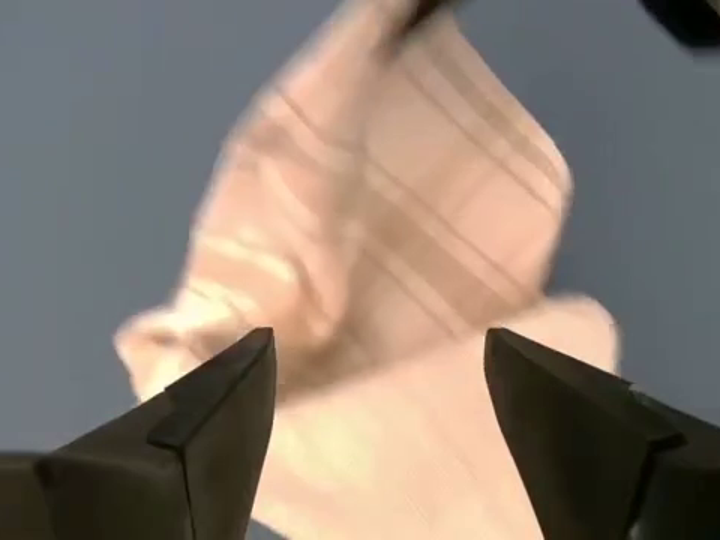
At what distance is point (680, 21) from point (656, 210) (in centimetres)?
13.8

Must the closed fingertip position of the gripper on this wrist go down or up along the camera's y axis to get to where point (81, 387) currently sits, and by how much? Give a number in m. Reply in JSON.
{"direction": "down", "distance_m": 0.046}

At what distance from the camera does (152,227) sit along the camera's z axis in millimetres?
293

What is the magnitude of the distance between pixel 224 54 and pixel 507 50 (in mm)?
192

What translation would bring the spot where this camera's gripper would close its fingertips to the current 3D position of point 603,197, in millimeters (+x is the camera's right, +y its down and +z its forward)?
(141, -64, 187)

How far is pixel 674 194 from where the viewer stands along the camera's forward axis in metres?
0.298

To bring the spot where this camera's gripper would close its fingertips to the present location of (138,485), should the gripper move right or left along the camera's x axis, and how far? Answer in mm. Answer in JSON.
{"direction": "left", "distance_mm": 27}

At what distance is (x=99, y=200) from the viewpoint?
0.981 feet

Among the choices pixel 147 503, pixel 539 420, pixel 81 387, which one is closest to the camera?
pixel 147 503

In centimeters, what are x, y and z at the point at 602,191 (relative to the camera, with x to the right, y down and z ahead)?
(14.5, -4.7, 29.8)

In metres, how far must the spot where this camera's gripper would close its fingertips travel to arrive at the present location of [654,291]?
0.234

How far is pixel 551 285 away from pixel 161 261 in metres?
0.228

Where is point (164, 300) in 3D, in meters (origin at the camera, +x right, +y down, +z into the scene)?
(-0.115, 0.018, 0.278)

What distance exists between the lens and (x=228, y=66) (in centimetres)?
32.8

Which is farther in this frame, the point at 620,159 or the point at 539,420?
the point at 620,159

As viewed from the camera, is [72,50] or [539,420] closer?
[539,420]

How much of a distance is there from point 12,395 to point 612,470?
30.6cm

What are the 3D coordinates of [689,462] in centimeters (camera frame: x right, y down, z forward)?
(3.7, 2.2, 5.6)

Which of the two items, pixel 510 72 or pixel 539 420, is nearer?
pixel 539 420

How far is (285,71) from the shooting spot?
32.6 cm

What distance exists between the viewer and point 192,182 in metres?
0.302

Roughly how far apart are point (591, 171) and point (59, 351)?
1.094 ft

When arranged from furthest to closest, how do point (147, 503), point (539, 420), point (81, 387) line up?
point (81, 387)
point (539, 420)
point (147, 503)

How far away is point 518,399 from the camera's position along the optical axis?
9.2cm

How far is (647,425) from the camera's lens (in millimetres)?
65

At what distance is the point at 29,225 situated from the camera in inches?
11.60

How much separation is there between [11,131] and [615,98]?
400mm
